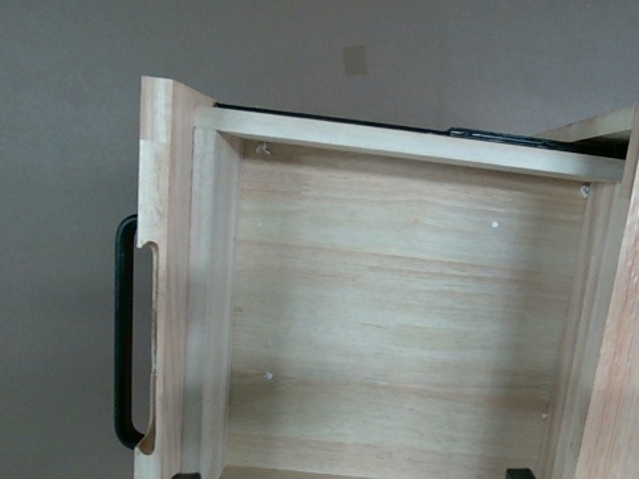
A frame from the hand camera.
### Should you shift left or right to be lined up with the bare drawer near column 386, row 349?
Right

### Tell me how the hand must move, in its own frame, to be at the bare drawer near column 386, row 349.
Right by 1.1 cm, down by 3.4 cm and forward by 24.0 cm

